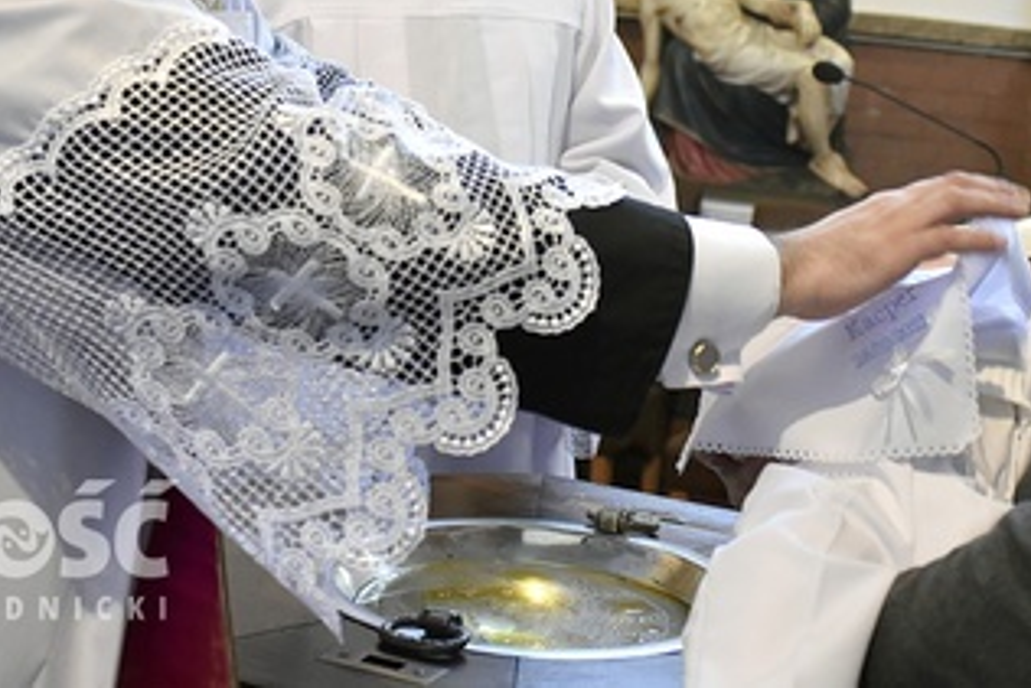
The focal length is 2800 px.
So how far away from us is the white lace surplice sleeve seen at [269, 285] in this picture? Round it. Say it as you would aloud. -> One hundred sixty centimetres.
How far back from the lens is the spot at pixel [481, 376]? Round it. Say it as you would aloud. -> One hundred sixty-one centimetres.
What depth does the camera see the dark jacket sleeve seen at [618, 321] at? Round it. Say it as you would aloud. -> One hundred sixty-seven centimetres.
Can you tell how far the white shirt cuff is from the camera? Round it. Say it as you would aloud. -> One hundred seventy-one centimetres.
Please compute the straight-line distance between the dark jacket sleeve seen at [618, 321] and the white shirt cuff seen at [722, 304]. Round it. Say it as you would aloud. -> Seven centimetres.
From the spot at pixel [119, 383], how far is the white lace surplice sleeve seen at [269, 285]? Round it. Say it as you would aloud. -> Ten centimetres.
